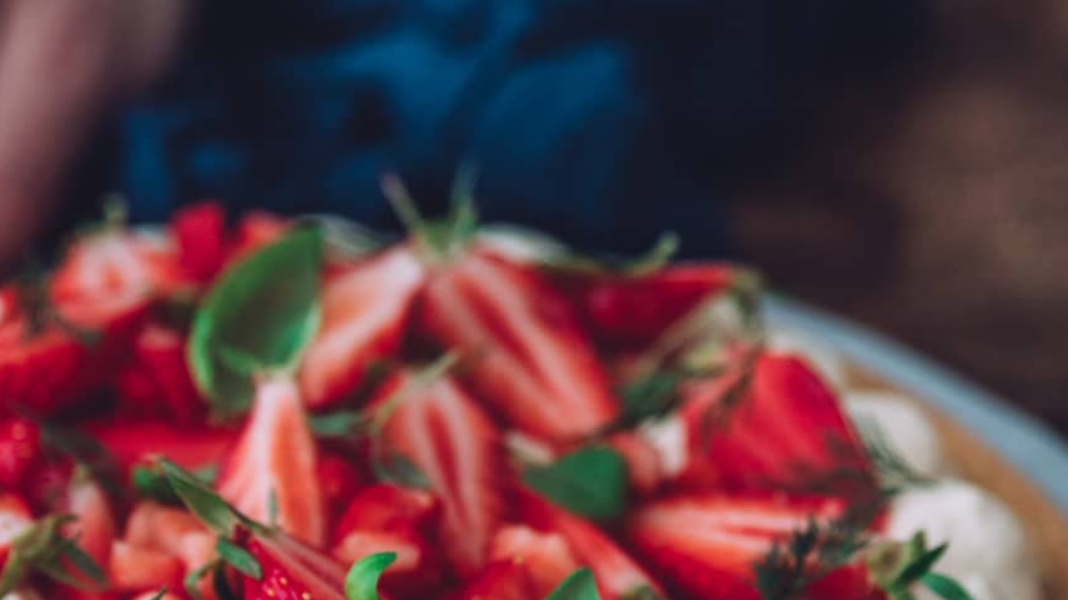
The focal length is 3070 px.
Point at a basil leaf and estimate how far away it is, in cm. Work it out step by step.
Location: (257, 318)
Endpoints: (206, 399), (316, 226)
Size in the image = √((316 − 206)² + (399 − 226)²) = 205 px
Real size ≈ 2.7 cm
Distance = focal length × real size / size in the image = 3070 × 2.7 / 205 = 40.4 cm
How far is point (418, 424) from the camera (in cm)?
39.2
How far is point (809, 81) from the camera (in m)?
0.60
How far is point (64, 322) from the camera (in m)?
0.40
